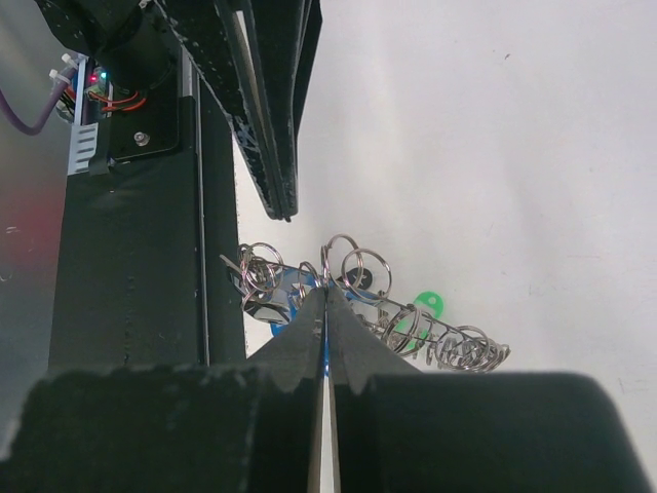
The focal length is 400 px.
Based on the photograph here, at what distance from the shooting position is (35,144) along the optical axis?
1.325 ft

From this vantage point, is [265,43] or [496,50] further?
[496,50]

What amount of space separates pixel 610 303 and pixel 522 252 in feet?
0.234

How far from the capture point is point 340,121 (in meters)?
0.371

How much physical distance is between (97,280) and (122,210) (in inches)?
2.64

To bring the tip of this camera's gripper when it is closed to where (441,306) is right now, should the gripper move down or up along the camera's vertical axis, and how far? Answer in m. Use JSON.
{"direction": "down", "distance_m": 0.024}

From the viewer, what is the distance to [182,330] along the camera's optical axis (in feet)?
1.061

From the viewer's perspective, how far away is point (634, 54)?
357mm

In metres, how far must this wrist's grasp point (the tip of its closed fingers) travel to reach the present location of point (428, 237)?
0.197

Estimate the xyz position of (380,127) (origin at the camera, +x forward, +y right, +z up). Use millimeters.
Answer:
(364, 46, 113)

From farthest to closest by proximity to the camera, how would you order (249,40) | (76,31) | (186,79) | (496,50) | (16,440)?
(186,79)
(496,50)
(76,31)
(249,40)
(16,440)

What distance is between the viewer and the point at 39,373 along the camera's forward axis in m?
0.325

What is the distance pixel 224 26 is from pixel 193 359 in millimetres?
270

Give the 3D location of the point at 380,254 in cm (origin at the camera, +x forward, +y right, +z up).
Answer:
(32.6, 4.1, -0.2)

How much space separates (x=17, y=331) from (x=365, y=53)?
15.92 inches

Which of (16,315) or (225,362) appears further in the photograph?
(16,315)

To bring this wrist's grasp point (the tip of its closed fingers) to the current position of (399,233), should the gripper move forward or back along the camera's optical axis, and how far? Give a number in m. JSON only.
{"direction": "forward", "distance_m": 0.181}

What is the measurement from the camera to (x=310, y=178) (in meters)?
0.356

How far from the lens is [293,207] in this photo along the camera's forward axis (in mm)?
136

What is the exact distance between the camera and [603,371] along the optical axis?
0.924ft

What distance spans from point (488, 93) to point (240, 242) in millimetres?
260

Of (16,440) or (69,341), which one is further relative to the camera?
(69,341)

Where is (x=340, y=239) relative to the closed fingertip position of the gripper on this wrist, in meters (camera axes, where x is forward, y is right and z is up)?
(0.185, 0.010, 0.028)

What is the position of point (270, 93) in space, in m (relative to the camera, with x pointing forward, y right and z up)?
(0.108, -0.016, 0.043)

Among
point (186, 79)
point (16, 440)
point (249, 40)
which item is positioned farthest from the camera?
point (186, 79)

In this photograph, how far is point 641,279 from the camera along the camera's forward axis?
0.298m

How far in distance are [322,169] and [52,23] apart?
241 millimetres
